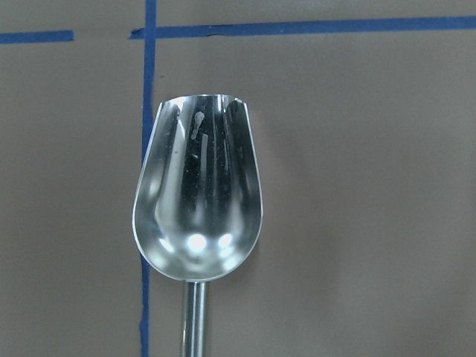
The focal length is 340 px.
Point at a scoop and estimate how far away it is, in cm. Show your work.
Pixel: (197, 215)
Endpoints: (133, 225), (260, 225)
Size in pixels = 260 - 133 = 127 px
True size: about 10.3 cm
Distance = focal length * true size / size in pixels = 340 * 10.3 / 127 = 27.6 cm
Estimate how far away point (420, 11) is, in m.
0.267
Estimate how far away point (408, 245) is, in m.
0.274
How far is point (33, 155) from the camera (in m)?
0.317
